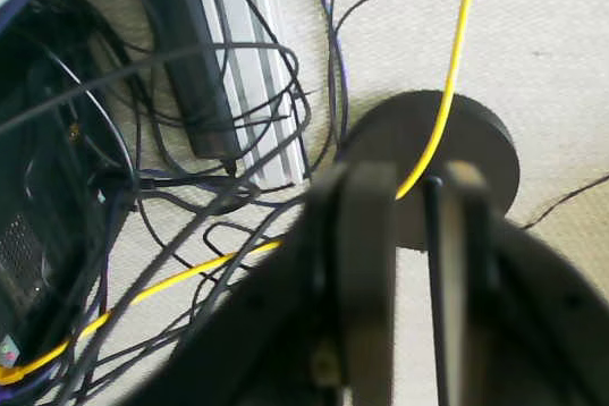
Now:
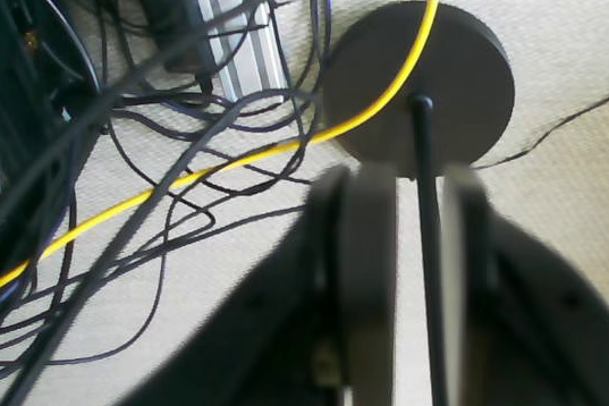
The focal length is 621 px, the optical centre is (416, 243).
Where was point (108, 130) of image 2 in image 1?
[138, 208]
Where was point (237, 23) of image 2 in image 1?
[262, 114]
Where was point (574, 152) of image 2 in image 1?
[577, 225]
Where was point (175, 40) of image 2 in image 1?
[204, 129]
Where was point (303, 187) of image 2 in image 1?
hidden
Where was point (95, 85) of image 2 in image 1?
[129, 169]
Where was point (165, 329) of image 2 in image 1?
hidden
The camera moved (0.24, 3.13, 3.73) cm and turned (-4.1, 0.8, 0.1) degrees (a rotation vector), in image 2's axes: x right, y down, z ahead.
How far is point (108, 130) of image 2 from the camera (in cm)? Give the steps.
Match in image 1: (138, 208)
Lens distortion: small
Corrected for the turn = (138, 208) rotated by (4.1, -0.8, -0.1) degrees = (126, 163)
Disparity in y = 163 - 130 = 33 px
Pixels from centre = 163 - 243 = -80 px
Depth = (focal length * move down - pixels from centre * move ahead) / disparity = (621 * 3.13 - (-80) * 3.73) / 33 = (1943.73 - (-298.4)) / 33 = 2242.13 / 33 = 67.9 cm
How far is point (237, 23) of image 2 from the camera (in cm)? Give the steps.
Match in image 1: (262, 114)
Lens distortion: small
Corrected for the turn = (262, 114) rotated by (4.1, -0.8, -0.1) degrees = (250, 67)
Disparity in y = 67 - 23 = 44 px
Pixels from centre = 67 - 243 = -176 px
Depth = (focal length * move down - pixels from centre * move ahead) / disparity = (621 * 3.13 - (-176) * 3.73) / 44 = (1943.73 - (-656.48)) / 44 = 2600.21 / 44 = 59.1 cm
